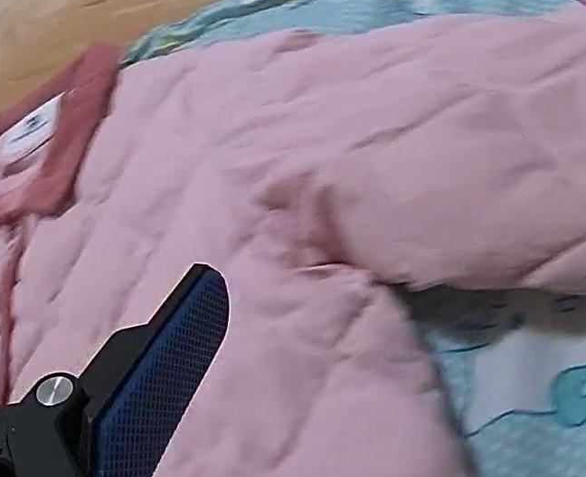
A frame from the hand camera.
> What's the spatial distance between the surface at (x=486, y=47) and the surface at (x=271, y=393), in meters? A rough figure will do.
0.19
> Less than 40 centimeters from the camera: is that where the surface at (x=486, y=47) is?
yes
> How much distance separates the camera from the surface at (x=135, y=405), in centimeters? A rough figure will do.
8
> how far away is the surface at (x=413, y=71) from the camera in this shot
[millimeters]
254
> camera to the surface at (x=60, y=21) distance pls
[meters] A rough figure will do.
0.69
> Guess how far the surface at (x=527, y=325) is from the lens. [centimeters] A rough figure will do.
21
